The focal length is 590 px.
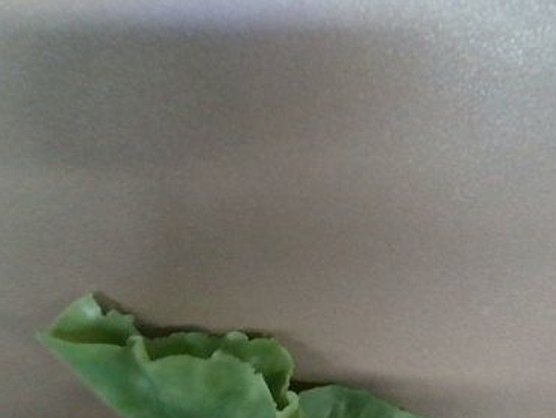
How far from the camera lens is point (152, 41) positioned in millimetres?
141

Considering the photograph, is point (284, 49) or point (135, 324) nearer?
point (284, 49)

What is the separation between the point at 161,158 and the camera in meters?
0.148

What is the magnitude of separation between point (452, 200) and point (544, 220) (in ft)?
0.077

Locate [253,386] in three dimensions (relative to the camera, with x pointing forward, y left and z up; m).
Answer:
(0.146, 0.006, -0.045)

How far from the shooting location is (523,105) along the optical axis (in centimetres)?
13.5

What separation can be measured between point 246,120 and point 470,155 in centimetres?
5.4

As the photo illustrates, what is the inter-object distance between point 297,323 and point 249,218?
0.031 meters

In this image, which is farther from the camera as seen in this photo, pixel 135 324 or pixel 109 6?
pixel 135 324

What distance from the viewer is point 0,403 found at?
0.566ft

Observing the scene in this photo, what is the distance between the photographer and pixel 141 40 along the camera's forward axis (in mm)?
141

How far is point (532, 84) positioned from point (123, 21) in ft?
0.310

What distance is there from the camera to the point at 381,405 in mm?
152

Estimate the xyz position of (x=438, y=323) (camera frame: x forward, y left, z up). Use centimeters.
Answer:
(15.1, -4.2, -3.0)

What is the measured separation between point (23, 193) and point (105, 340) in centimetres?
4.3

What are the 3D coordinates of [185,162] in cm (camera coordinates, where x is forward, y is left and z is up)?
(14.7, 2.2, 1.1)

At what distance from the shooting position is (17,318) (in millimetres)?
164

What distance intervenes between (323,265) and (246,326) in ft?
0.090

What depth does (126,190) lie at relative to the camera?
151 millimetres

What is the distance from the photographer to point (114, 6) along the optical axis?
0.459ft

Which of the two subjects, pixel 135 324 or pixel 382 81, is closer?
pixel 382 81
